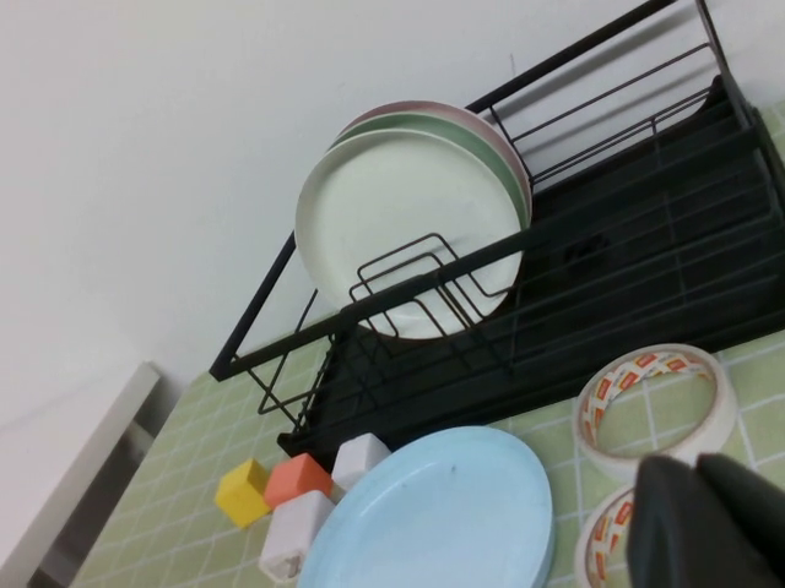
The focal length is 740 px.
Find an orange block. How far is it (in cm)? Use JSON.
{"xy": [296, 477], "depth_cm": 56.6}
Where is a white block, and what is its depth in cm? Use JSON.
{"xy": [298, 520], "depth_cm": 53.3}
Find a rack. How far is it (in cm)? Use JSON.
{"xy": [653, 244], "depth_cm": 55.6}
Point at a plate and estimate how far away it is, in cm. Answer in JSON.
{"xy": [454, 513], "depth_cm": 48.6}
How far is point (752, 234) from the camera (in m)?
0.489
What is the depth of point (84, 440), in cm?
92.4
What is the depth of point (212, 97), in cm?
78.0
